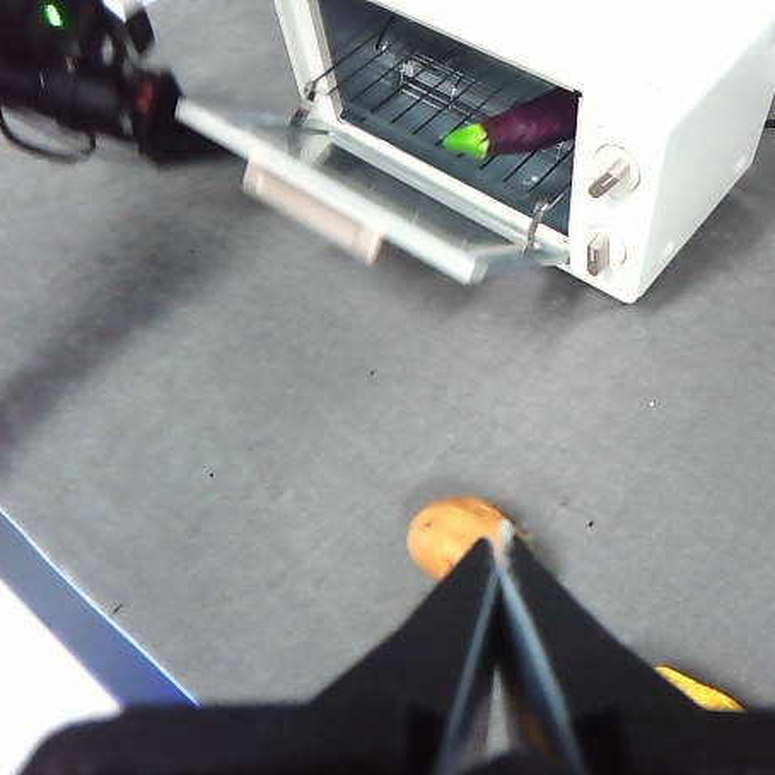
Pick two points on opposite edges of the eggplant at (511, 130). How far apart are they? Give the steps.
Real size ≈ 3.2 cm
Edges: (505, 111), (519, 153)
Size in pixels = √((519 - 505)² + (153 - 111)²) = 44 px
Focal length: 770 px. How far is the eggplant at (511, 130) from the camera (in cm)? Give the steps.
Distance = focal length · real size / size in pixels = 770 · 3.2 / 44 = 56.0 cm
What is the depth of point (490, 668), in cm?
11.2
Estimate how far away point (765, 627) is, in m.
0.516
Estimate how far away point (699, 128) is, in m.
0.522
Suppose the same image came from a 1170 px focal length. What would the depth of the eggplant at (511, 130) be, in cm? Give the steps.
Distance = focal length · real size / size in pixels = 1170 · 3.2 / 44 = 85.1 cm
